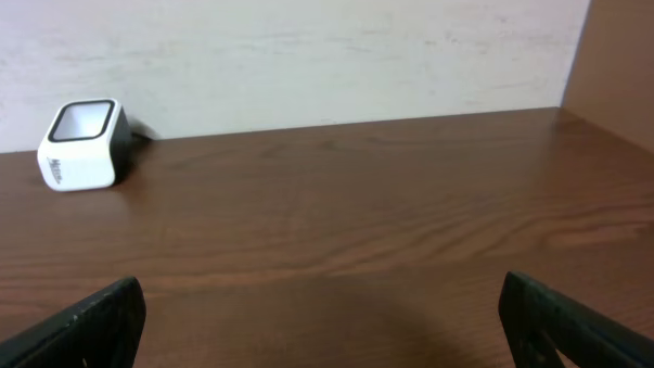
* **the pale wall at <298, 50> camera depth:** 540 mm
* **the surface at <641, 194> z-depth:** 417 mm
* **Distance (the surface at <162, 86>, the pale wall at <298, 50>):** 220 mm
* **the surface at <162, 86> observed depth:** 537 mm
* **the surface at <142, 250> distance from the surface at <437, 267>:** 289 mm
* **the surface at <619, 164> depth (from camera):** 476 mm
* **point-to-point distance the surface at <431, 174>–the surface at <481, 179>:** 61 mm
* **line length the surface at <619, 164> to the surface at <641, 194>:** 75 mm
